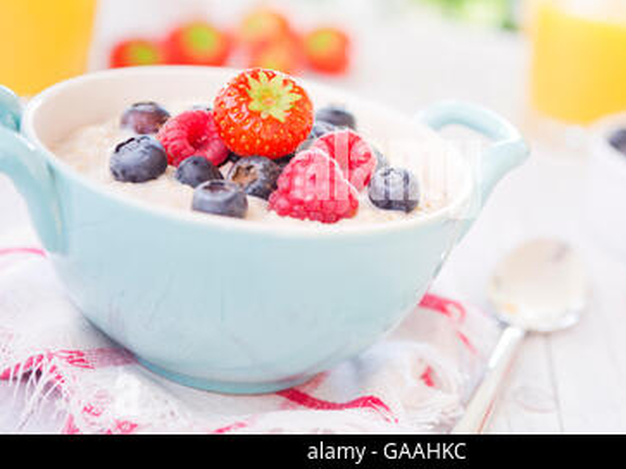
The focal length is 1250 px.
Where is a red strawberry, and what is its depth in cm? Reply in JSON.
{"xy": [262, 114], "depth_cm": 34.4}
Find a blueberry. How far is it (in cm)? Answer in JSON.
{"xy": [138, 159], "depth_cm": 33.4}
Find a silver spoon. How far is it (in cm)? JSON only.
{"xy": [523, 311], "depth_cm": 43.6}
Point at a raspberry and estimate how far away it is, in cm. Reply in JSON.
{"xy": [314, 190], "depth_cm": 33.0}
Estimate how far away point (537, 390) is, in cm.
39.9
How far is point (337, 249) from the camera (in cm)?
31.8
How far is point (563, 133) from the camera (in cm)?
66.7
